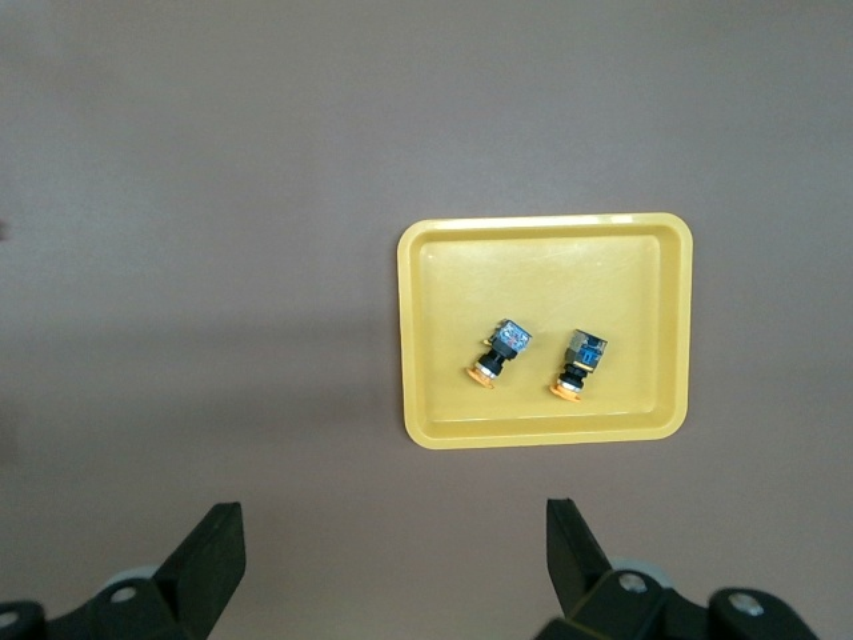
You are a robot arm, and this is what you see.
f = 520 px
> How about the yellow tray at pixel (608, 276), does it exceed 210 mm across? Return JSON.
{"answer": true}
